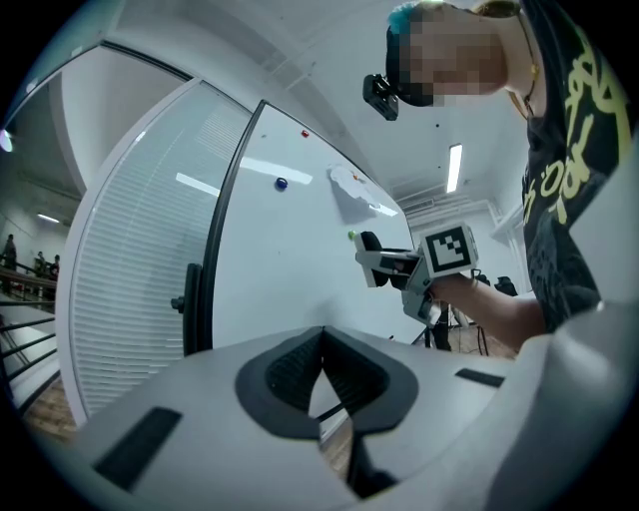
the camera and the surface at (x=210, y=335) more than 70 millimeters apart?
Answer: yes
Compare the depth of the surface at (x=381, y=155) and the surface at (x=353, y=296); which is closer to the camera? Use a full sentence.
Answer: The surface at (x=381, y=155) and the surface at (x=353, y=296) differ in depth, and the closer of them is the surface at (x=353, y=296).
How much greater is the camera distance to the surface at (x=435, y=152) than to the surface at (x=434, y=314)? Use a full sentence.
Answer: Along the optical axis, the surface at (x=435, y=152) is offset behind the surface at (x=434, y=314) by 2272 millimeters.
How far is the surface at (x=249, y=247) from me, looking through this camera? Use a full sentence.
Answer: The range from the camera to the surface at (x=249, y=247) is 251 millimeters.
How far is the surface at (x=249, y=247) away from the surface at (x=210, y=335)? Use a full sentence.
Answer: Taking depth into account, the surface at (x=249, y=247) and the surface at (x=210, y=335) are 156 millimeters apart.
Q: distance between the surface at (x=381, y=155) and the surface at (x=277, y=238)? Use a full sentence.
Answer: The real-world distance between the surface at (x=381, y=155) and the surface at (x=277, y=238) is approximately 3606 millimeters.
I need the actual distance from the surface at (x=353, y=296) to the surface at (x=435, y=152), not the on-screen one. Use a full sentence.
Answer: The distance of the surface at (x=353, y=296) from the surface at (x=435, y=152) is about 3967 millimeters.
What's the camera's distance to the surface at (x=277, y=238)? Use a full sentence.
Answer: The surface at (x=277, y=238) lies at roughly 293 millimeters from the camera.
